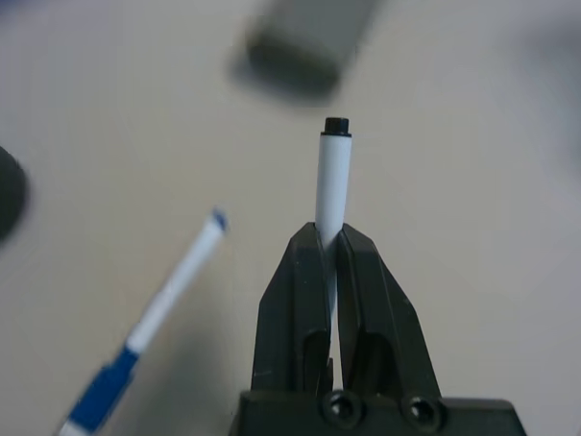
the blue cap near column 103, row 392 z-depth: 158 mm.
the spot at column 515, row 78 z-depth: 239 mm.
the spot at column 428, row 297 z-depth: 192 mm.
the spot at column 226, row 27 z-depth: 230 mm.
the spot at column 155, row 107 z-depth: 211 mm.
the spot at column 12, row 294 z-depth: 175 mm.
